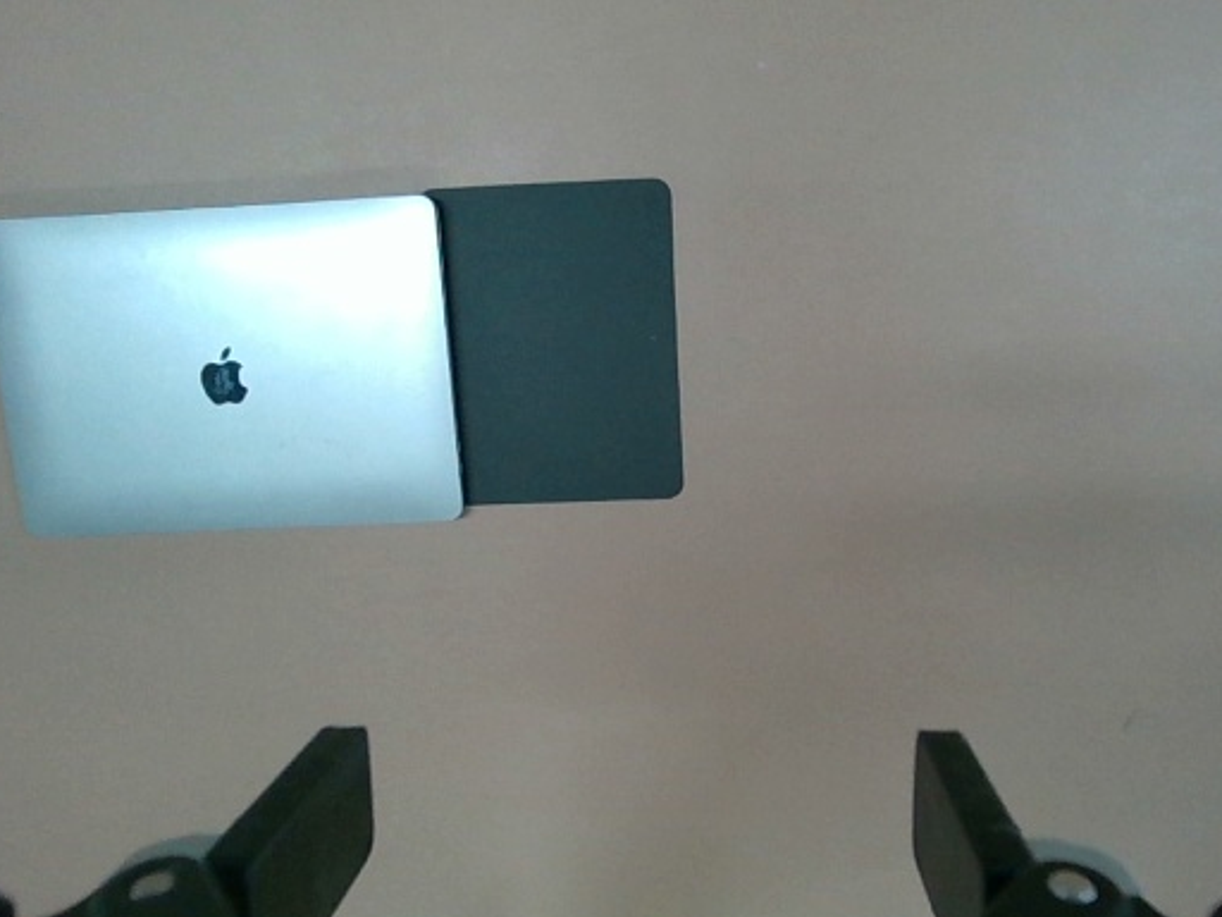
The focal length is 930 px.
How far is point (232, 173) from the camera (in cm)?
59.2
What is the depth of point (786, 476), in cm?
61.6
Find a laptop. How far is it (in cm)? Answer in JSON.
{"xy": [218, 368], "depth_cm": 60.2}
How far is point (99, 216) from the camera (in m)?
0.60
